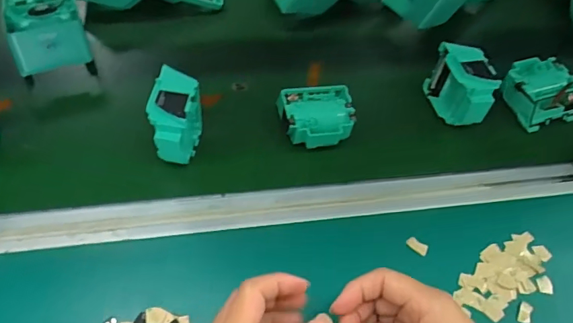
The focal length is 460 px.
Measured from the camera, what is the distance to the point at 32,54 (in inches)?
19.64

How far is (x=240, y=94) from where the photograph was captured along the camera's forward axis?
1.767 ft

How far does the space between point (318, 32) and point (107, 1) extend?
10.73 inches

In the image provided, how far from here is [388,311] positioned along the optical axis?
0.33 meters

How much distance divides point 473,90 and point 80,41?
438 millimetres

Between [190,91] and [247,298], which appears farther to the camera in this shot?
[190,91]

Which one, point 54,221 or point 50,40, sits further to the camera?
point 50,40

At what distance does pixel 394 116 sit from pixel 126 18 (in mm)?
379

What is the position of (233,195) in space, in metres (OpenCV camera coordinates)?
(-0.053, 0.034, 0.455)

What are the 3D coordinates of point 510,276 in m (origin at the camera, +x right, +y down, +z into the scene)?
(0.208, 0.107, 0.425)

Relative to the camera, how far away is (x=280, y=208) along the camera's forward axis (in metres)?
0.45

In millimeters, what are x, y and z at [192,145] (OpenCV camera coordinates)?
(-97, -17, 475)

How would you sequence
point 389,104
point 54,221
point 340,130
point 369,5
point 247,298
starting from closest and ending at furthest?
point 247,298, point 54,221, point 340,130, point 389,104, point 369,5

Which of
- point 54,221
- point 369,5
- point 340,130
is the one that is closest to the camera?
point 54,221

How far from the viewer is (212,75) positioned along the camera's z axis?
1.828 feet

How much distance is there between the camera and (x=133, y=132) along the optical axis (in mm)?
507

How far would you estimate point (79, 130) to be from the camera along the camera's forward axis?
487 mm

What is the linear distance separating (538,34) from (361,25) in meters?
0.25

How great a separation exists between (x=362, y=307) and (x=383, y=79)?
1.040 feet

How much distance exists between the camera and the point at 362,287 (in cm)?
31.5

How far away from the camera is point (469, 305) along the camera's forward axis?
40.8cm

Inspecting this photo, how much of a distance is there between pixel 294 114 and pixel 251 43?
6.71 inches

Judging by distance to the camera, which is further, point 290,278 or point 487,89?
point 487,89
